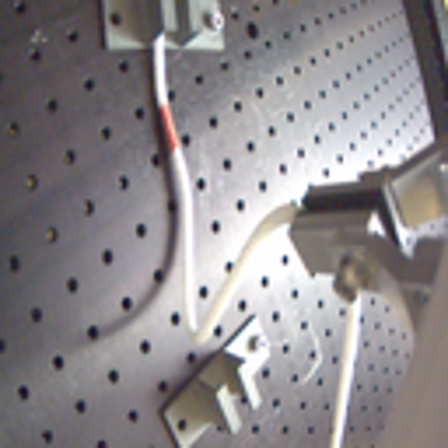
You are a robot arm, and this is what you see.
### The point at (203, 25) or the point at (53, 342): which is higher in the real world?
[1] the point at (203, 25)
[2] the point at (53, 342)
1

